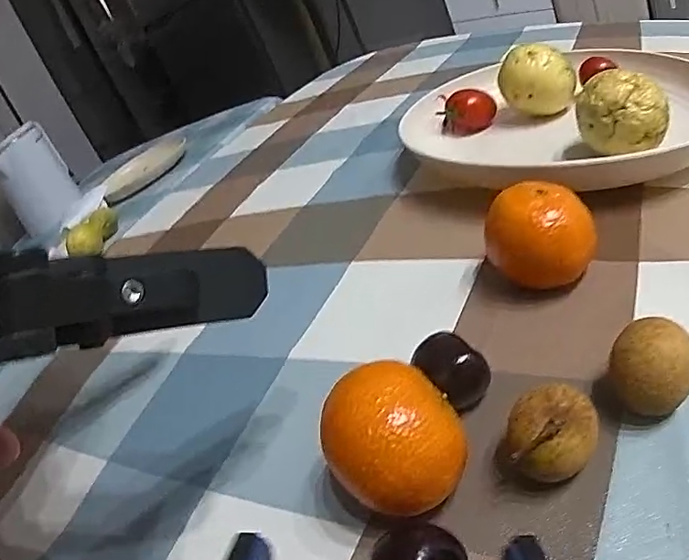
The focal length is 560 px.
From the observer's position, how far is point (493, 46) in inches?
26.23

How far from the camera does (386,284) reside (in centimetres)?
30.2

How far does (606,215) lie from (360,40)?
3.247 meters

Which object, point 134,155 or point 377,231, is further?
point 134,155

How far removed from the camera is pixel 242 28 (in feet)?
8.835

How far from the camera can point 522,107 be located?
15.53 inches

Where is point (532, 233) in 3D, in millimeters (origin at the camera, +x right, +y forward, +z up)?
(79, 232, 22)

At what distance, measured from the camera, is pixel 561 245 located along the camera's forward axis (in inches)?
9.07

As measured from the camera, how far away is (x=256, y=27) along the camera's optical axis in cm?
270.2

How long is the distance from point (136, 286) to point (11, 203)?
1.441m

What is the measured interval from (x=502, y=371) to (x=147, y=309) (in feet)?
0.469

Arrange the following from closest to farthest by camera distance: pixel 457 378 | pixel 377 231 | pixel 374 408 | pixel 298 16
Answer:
1. pixel 374 408
2. pixel 457 378
3. pixel 377 231
4. pixel 298 16

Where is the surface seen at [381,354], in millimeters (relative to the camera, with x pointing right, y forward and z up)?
(17, 256, -34)

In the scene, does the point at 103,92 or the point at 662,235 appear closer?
the point at 662,235

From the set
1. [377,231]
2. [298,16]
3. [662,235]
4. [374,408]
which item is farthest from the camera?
[298,16]

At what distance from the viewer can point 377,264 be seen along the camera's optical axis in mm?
320

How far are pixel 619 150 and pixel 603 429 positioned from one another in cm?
18.9

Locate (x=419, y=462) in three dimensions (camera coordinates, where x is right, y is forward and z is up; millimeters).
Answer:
(22, 159, -54)

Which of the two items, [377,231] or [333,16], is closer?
[377,231]

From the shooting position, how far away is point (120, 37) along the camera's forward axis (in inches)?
118.71

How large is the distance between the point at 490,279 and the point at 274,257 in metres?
0.157

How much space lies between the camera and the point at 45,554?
0.229 metres

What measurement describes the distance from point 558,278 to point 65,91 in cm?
403.6
